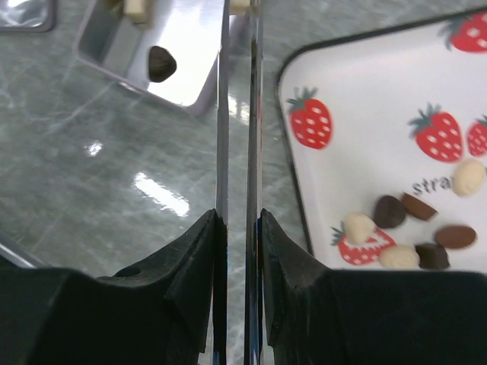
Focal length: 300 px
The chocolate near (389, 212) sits 286 millimetres from the camera.
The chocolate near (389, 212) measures 29 millimetres across.
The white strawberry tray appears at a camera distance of 304 millimetres.
